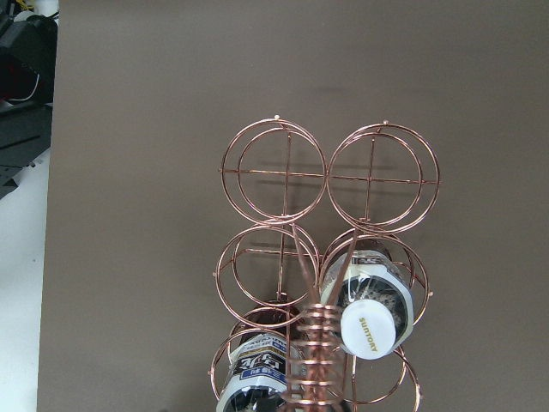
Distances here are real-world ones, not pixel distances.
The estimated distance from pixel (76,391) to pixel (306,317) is 0.362 meters.
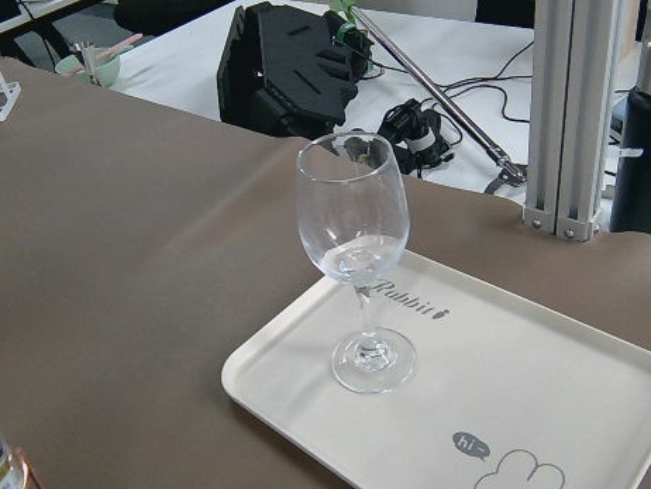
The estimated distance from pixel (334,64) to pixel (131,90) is 0.530 meters.
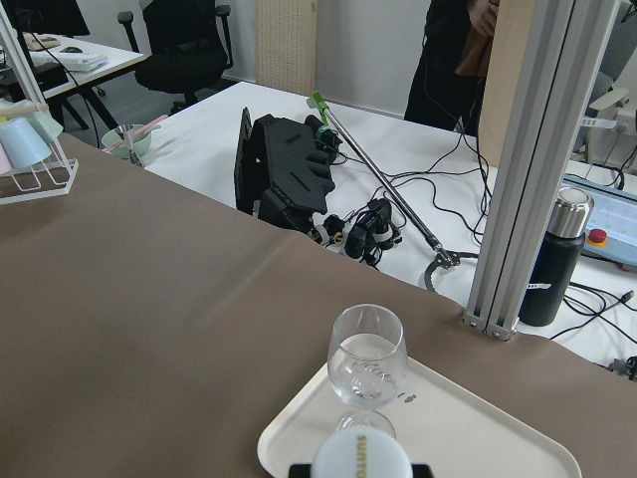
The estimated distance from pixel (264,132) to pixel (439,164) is 0.486 meters.
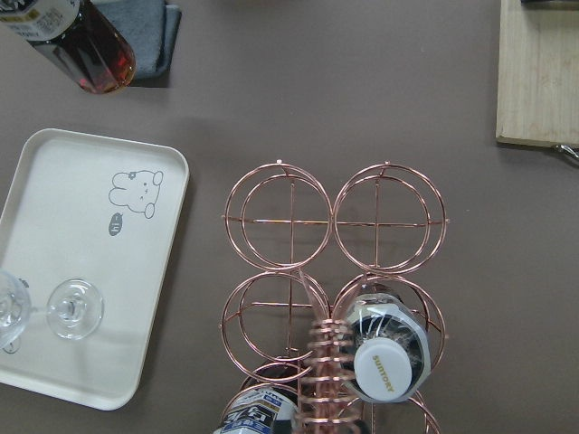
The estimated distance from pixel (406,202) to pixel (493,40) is 0.225 meters.
